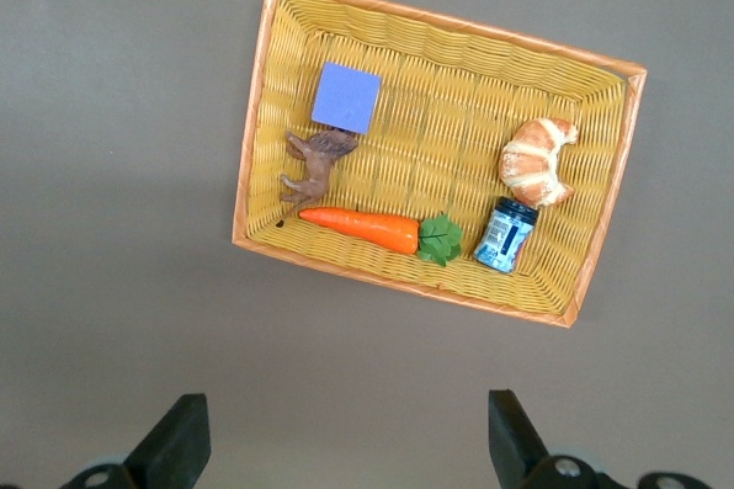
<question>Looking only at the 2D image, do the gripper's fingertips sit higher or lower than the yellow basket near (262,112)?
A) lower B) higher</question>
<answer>A)</answer>
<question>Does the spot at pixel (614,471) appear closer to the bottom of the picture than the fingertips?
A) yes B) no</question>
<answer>A)</answer>
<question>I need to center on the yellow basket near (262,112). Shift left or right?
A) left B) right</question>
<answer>A)</answer>
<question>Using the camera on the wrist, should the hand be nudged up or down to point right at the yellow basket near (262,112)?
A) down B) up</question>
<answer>B)</answer>
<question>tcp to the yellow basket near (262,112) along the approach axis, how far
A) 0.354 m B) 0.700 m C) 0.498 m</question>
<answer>A)</answer>
